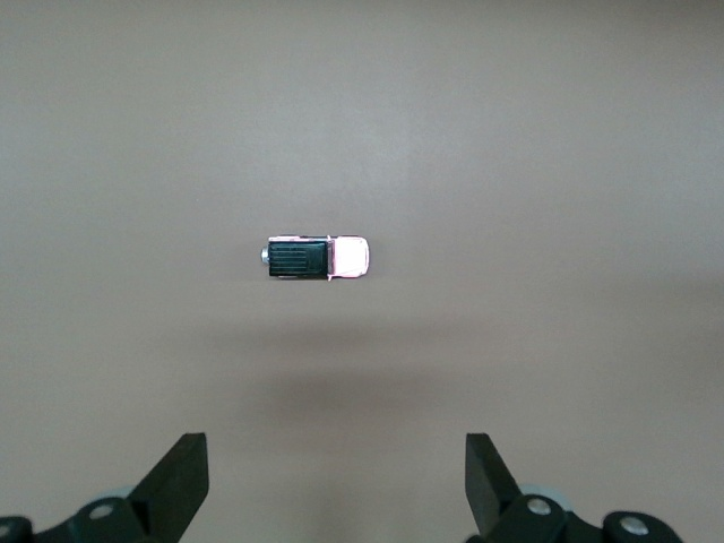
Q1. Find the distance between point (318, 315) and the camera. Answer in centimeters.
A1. 58.1

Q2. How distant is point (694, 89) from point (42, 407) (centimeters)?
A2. 95.1

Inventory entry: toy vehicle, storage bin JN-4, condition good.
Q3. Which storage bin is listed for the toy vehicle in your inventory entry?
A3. The toy vehicle is listed in storage bin JN-4.

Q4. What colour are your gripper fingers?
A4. Black

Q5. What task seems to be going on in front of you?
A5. Probably reaching for a toy vehicle

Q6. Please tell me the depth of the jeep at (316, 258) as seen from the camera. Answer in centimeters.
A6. 53.1

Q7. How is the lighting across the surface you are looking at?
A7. Dim and uneven, with soft shadows

